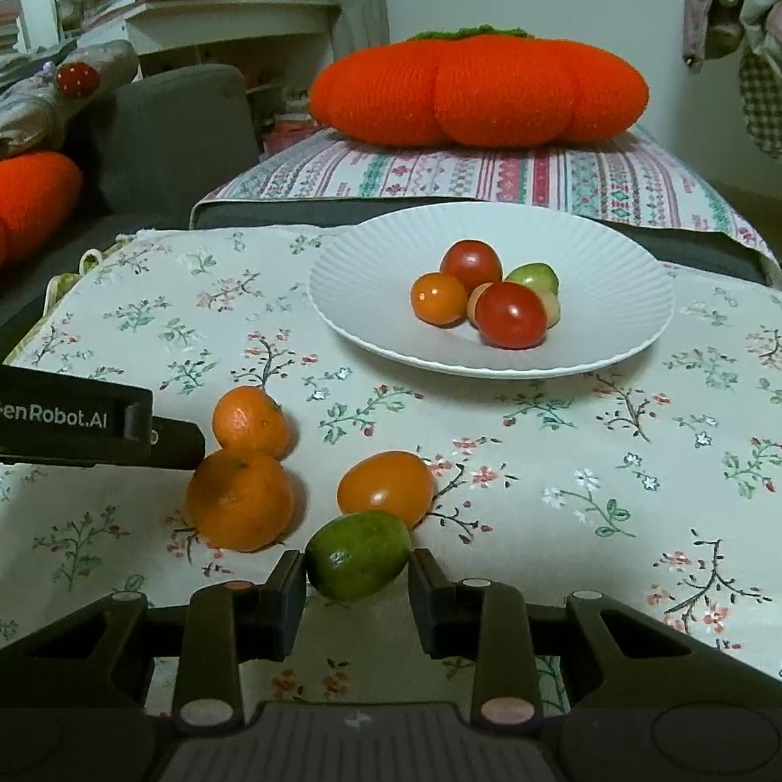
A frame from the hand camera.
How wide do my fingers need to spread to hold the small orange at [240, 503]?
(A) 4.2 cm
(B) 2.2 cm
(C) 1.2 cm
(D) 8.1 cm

A

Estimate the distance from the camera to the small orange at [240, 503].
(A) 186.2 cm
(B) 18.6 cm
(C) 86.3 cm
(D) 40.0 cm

B

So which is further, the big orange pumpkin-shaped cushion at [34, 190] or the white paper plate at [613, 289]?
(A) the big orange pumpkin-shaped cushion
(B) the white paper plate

A

